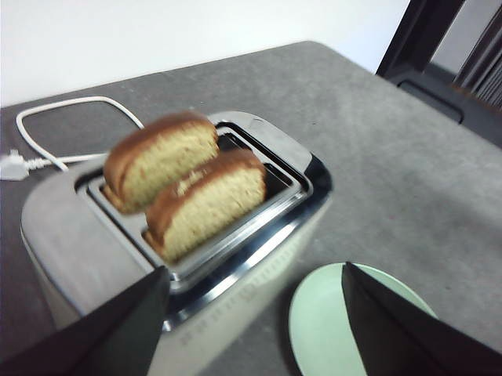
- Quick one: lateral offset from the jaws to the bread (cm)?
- 3.6 centimetres left
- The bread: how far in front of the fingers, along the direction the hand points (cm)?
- Around 13.2 centimetres
